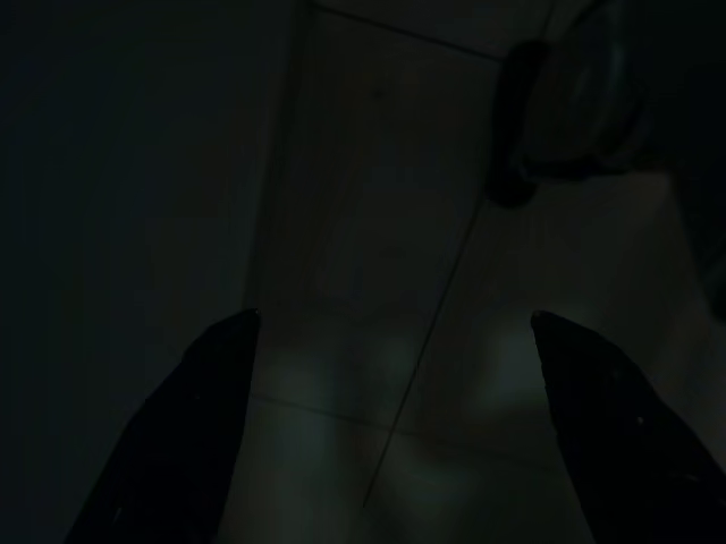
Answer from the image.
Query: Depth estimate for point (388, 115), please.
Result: Maybe 55 cm.
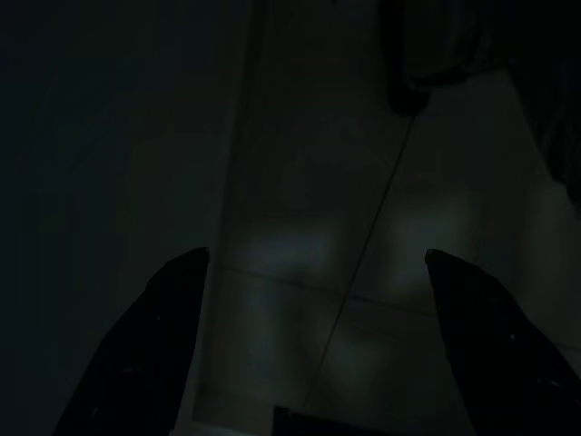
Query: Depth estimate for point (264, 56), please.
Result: Maybe 54 cm.
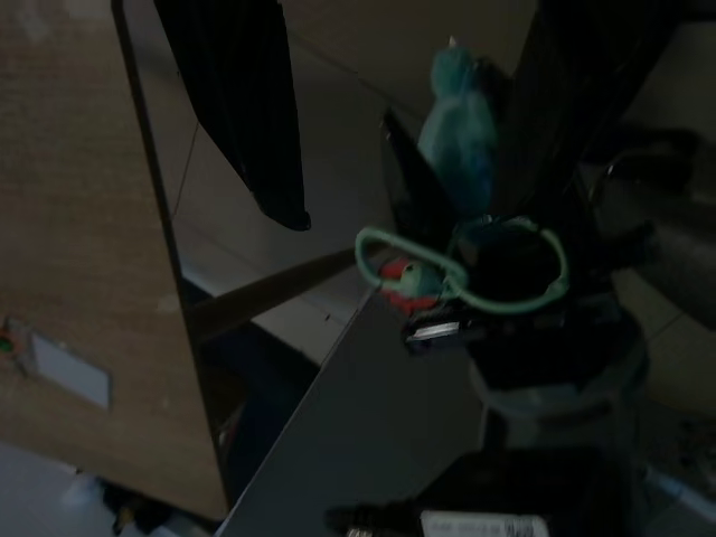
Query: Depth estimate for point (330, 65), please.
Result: Maybe 92 cm.
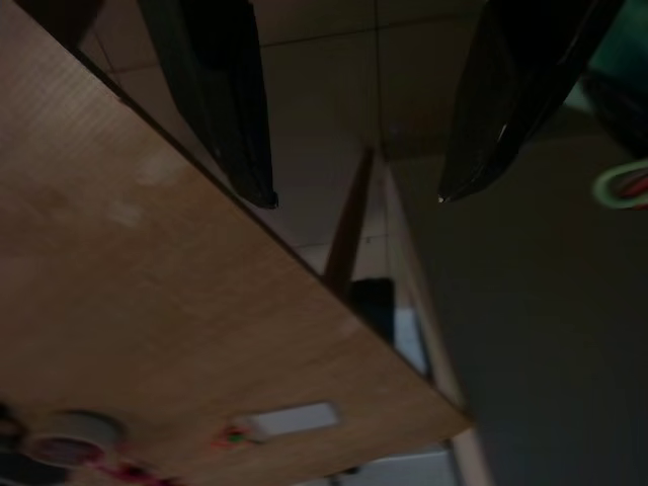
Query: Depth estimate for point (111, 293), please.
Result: Maybe 30 cm.
